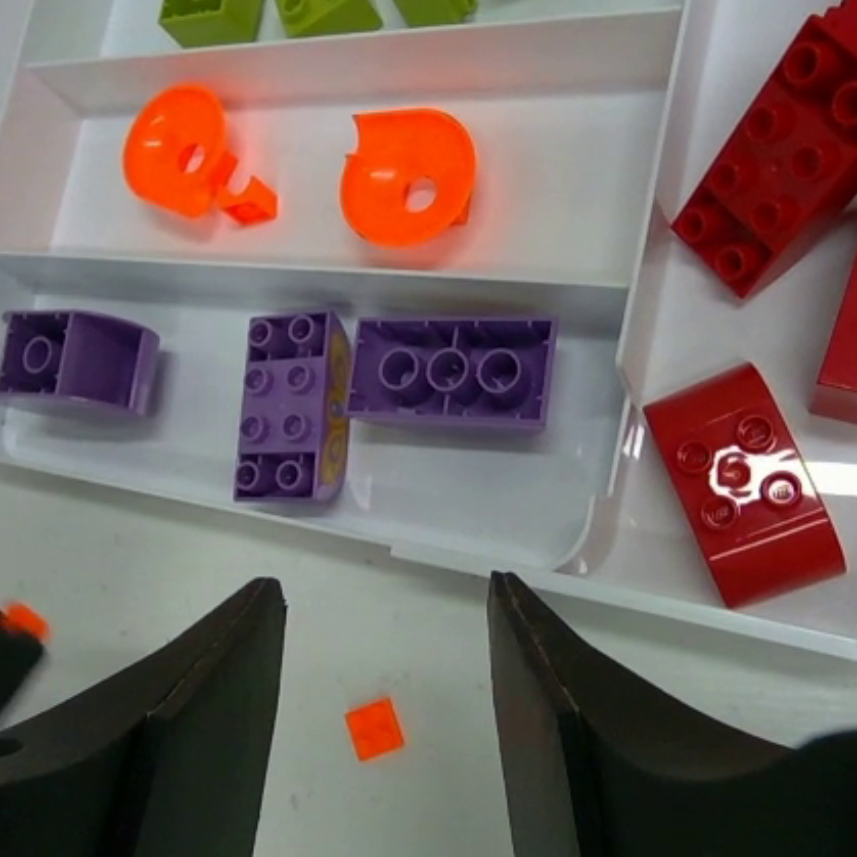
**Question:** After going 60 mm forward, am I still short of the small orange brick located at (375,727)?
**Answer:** no

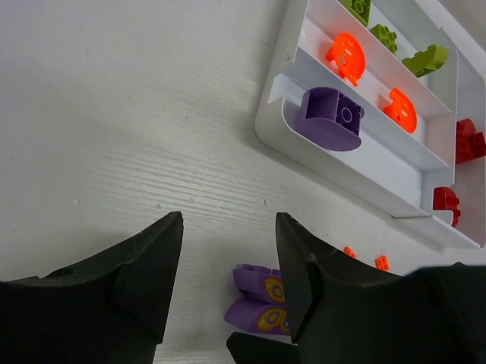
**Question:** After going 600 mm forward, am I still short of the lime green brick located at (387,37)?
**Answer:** no

